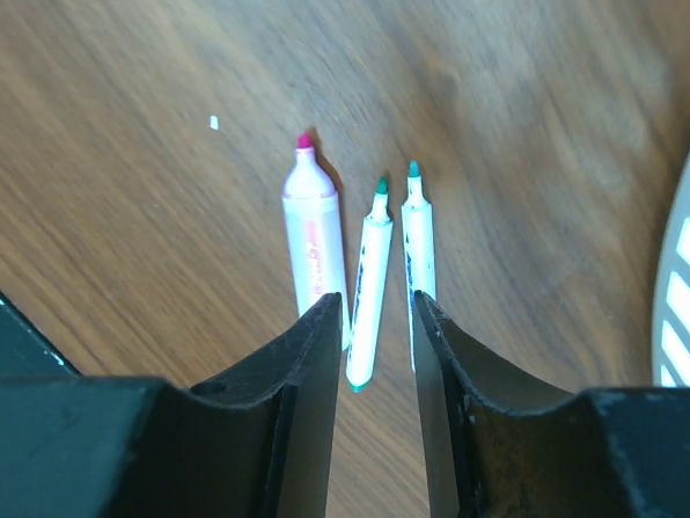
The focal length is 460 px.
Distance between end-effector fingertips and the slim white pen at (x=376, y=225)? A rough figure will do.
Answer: 2 inches
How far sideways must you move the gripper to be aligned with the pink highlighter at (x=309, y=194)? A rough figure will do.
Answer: Left by 1 inch
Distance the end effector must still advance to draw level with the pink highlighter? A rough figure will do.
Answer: 2 inches
